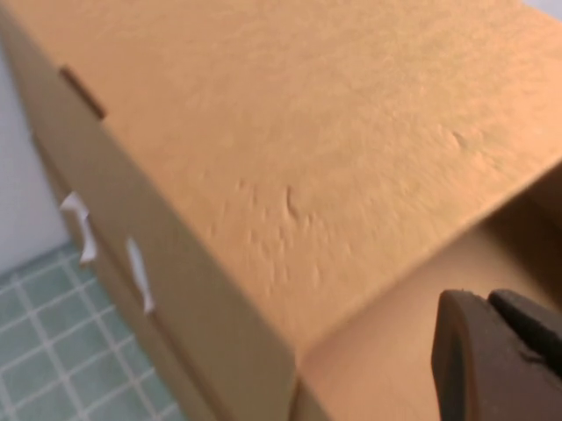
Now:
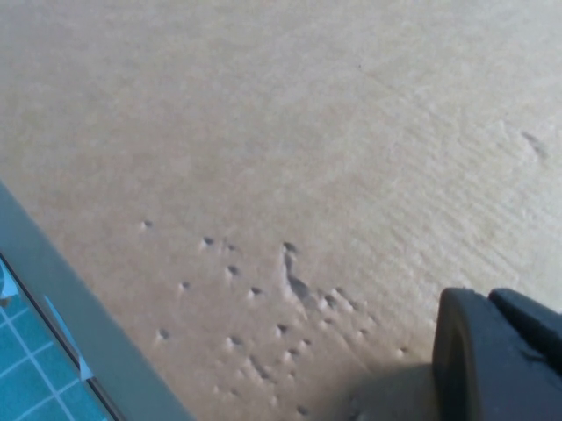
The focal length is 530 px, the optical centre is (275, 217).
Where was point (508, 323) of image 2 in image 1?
on the gripper
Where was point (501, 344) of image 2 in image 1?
on the gripper
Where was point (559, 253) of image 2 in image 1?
[459, 202]
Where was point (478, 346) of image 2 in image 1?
on the gripper
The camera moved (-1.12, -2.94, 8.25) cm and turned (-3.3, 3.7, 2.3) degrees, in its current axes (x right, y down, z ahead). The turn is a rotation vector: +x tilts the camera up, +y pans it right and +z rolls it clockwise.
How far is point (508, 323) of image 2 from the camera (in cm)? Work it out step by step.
In image 1: it moves with the camera, so can't triangulate
Depth ≈ 9.9 cm
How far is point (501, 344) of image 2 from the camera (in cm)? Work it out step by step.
In image 1: it moves with the camera, so can't triangulate
Depth ≈ 9.1 cm
